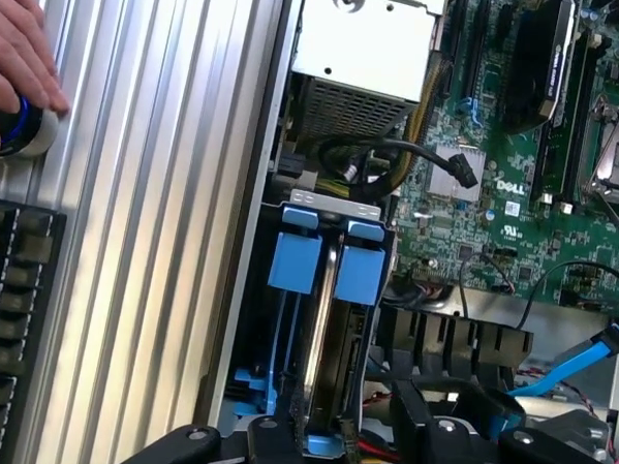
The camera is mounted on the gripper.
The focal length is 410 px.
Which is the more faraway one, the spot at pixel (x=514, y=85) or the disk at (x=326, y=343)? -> The spot at pixel (x=514, y=85), it's more distant.
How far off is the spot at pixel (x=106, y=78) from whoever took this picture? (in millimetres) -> The depth is 341 mm.
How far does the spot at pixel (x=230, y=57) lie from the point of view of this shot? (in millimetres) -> 353 mm, roughly.
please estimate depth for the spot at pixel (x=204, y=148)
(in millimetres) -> It's 348 mm away.
